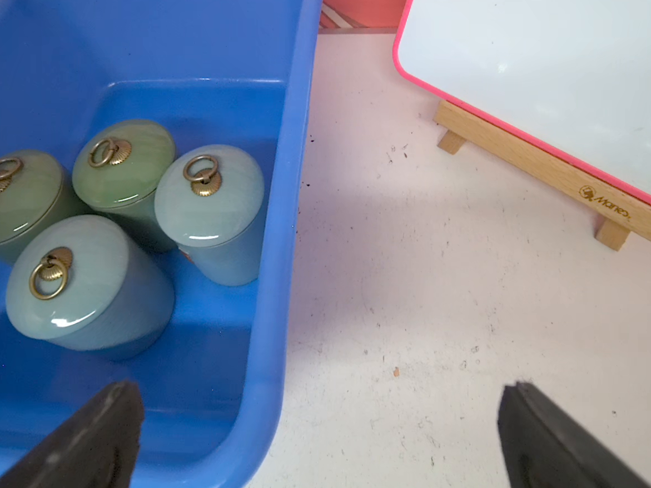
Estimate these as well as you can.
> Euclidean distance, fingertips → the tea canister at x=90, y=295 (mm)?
About 208mm.
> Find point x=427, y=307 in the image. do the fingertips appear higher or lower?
The fingertips are lower in the image.
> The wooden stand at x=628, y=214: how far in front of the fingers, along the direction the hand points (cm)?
The wooden stand at x=628, y=214: 18.9cm.
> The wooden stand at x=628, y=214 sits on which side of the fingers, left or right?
I'd say right.
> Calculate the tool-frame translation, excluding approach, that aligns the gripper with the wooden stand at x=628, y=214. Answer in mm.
The in-plane displacement from the gripper axis to the wooden stand at x=628, y=214 amounts to 228mm to the right and 54mm down.
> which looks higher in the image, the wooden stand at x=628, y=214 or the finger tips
The wooden stand at x=628, y=214 is higher in the image.
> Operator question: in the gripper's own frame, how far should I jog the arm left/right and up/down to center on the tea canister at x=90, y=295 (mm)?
Move the gripper 153mm to the left and 73mm down.
